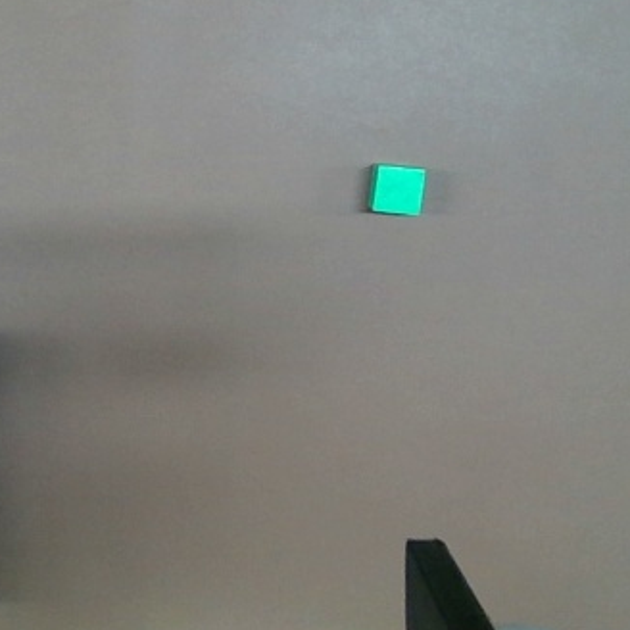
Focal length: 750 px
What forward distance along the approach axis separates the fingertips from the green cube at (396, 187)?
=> The green cube at (396, 187) is 41.1cm ahead.
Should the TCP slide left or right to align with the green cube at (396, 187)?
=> Right, that's it.
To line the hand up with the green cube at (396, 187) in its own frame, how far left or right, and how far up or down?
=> It's 13.5cm right and 8.7cm up.
